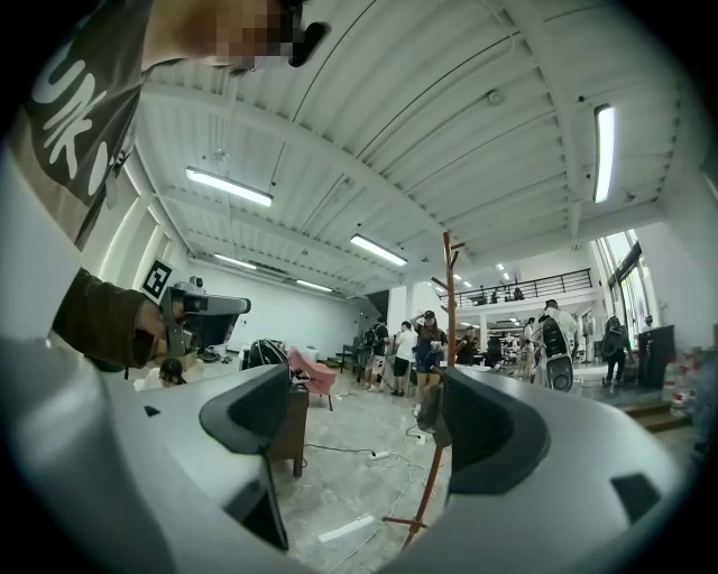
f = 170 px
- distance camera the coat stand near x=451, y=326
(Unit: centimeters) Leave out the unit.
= 67
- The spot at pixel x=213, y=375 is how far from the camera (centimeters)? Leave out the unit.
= 254
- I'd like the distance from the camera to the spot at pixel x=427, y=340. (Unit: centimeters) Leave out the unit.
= 239
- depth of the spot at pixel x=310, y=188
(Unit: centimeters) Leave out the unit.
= 202
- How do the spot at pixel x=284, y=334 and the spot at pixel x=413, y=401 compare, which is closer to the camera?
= spot at pixel x=413, y=401
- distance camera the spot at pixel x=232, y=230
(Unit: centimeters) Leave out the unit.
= 309
